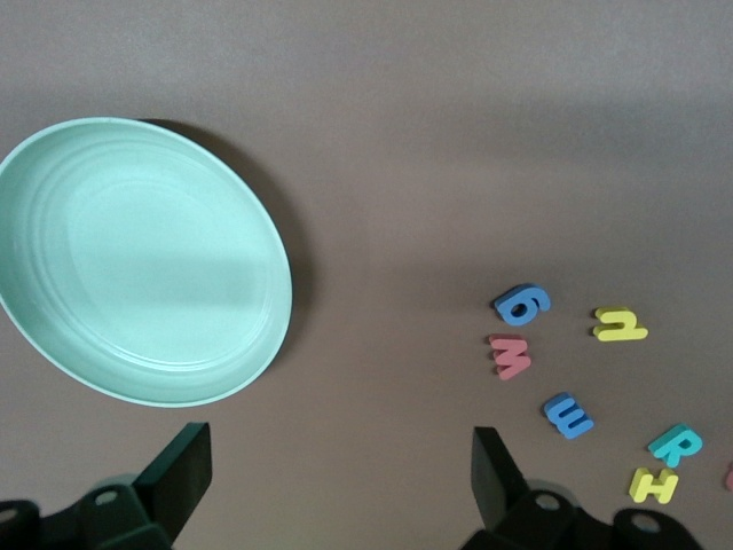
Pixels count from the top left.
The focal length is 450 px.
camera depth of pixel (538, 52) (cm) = 24.7
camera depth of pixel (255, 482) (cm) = 38.6
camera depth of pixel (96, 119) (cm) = 24.3
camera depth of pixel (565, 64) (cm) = 24.9
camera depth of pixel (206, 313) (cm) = 31.6
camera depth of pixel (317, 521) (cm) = 40.2
